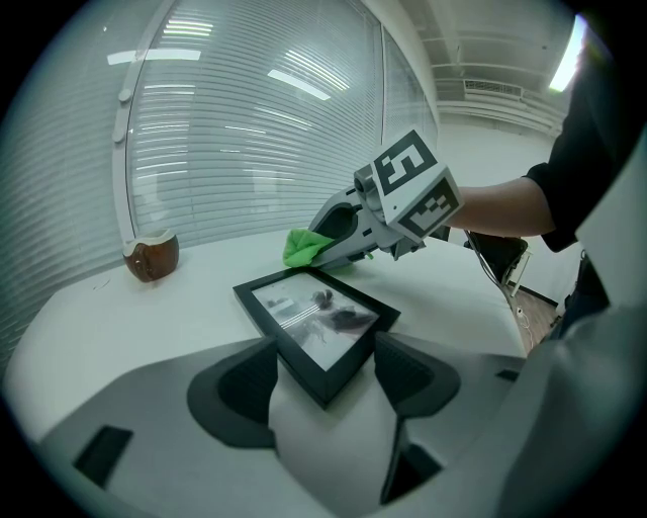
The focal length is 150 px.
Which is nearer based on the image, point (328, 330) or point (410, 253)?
point (328, 330)

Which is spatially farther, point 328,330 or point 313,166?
point 313,166

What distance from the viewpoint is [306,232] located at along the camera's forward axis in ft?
0.65

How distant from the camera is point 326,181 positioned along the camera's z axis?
1.936 feet

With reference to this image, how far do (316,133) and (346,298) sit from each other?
0.60m

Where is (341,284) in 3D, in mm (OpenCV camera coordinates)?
(22, 32, 190)

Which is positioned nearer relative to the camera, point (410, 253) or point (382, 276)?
point (382, 276)

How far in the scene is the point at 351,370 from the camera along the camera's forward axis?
9.1 centimetres

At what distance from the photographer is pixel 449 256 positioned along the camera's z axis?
0.36 meters

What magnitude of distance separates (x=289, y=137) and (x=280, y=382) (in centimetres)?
58.8

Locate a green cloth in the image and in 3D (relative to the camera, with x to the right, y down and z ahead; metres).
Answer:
(301,247), at (-0.029, -0.016, 0.198)

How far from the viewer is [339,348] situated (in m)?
0.11

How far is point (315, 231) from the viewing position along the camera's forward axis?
0.710ft

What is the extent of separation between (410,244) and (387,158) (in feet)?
0.31

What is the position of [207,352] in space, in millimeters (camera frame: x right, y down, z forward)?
(-44, 36, 44)

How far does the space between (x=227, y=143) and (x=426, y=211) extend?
1.557ft

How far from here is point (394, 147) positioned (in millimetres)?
117

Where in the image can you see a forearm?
(495, 206)

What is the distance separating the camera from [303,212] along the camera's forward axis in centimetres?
57.4

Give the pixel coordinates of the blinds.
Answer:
(253,120)
